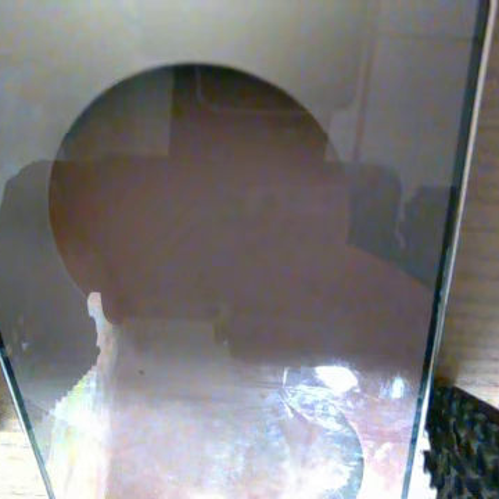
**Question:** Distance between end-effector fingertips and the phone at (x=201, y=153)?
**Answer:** 0.056 meters.

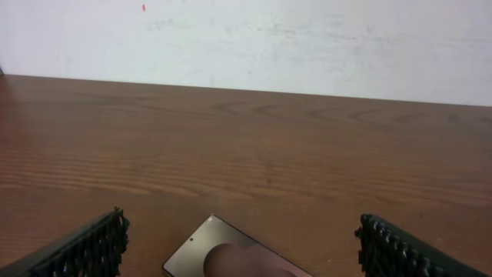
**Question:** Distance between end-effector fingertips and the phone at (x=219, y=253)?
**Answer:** 0.175 meters.

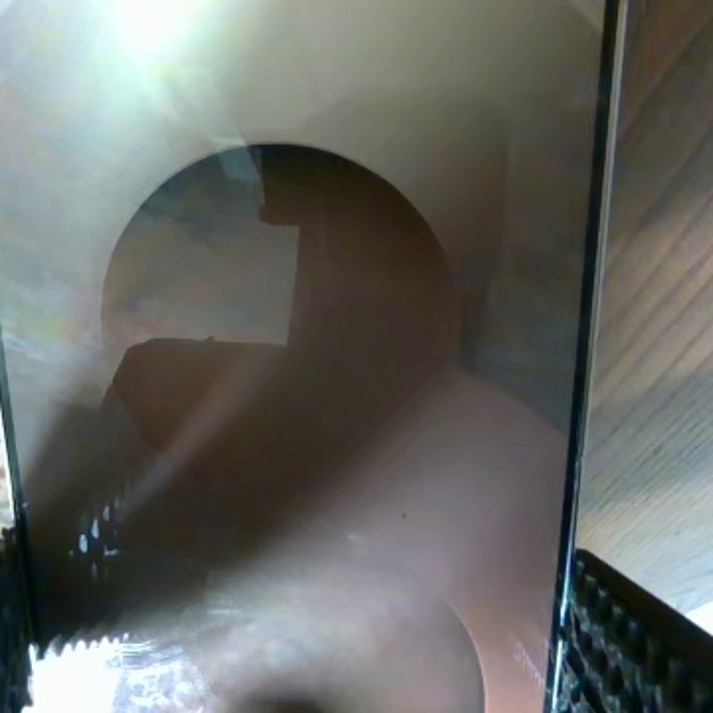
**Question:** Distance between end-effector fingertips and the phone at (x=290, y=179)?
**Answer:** 0.058 meters.

